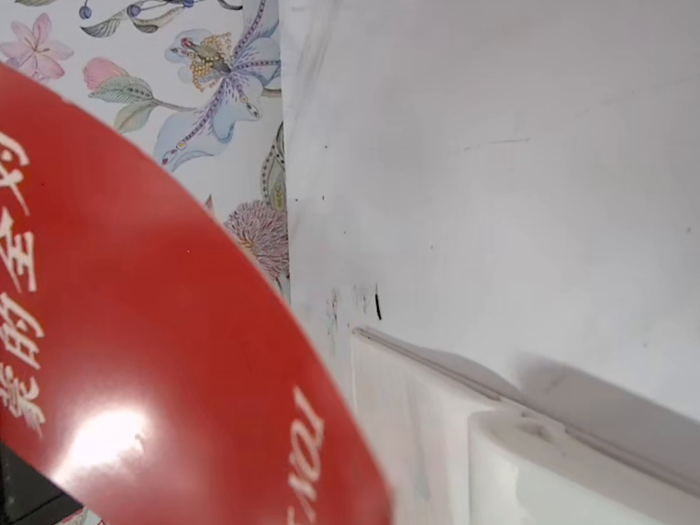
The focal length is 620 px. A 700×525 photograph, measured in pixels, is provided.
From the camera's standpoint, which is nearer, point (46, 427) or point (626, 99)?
point (46, 427)

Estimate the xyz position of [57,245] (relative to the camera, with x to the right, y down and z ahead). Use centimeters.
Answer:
(-5.1, -0.3, 10.2)

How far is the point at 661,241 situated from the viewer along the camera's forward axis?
144 mm

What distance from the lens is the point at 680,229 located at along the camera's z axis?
138mm

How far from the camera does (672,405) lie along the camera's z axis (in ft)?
0.473

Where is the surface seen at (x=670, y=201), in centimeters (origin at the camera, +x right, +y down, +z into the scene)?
(7.0, -1.3, 14.0)

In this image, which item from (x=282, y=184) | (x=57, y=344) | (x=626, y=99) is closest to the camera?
(x=57, y=344)

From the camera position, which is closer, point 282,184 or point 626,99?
point 626,99

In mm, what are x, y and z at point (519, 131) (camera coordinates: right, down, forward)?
(52, -38, 196)

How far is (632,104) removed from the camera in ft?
0.492

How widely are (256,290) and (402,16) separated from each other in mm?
240

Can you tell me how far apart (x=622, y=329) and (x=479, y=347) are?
76mm

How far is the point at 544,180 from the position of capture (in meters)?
0.185

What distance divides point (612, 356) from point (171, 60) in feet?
1.904

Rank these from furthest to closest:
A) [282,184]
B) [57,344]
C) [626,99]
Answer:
[282,184], [626,99], [57,344]

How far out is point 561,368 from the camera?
0.600 ft

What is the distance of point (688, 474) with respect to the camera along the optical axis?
140 millimetres

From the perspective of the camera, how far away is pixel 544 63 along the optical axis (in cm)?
18.1

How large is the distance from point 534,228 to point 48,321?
13.9cm

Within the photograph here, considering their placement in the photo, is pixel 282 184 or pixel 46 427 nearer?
pixel 46 427

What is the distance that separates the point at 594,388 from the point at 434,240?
109mm

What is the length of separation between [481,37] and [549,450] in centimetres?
12.9

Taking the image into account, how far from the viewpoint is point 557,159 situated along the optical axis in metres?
0.178
